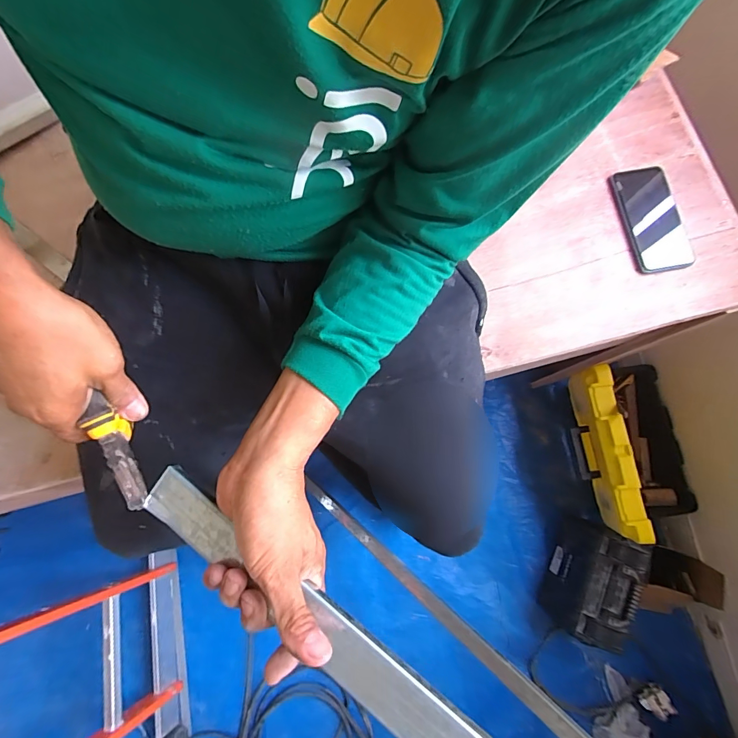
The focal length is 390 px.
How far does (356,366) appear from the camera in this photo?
31.8cm

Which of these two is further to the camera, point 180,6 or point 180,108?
point 180,108

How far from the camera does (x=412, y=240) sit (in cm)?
33.0

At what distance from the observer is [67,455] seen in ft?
1.632

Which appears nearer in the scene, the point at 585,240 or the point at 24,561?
the point at 585,240

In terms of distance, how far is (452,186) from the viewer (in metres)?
0.278

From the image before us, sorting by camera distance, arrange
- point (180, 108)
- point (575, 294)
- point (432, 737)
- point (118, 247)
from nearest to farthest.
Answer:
1. point (180, 108)
2. point (432, 737)
3. point (118, 247)
4. point (575, 294)

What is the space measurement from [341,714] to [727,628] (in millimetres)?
948

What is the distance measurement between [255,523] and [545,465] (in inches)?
41.92

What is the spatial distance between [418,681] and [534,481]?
968 millimetres

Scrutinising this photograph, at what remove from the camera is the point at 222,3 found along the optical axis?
18.0 centimetres

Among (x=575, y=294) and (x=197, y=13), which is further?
(x=575, y=294)

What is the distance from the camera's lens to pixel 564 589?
962mm

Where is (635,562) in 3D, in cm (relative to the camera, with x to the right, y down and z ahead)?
(58.3, 42.4, 85.7)

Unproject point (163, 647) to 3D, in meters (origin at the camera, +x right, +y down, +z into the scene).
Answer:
(-0.545, 0.738, 1.036)

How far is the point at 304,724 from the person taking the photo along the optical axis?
101.2 centimetres

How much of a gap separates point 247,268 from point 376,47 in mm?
231

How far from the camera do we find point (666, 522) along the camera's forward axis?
1.068 m

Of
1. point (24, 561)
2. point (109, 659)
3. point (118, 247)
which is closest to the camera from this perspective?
point (118, 247)

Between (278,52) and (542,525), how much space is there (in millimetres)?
1186

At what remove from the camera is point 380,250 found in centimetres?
33.6

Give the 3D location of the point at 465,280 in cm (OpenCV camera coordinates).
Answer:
(10.5, -9.6, 42.5)

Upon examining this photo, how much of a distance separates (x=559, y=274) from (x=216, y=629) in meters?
1.218
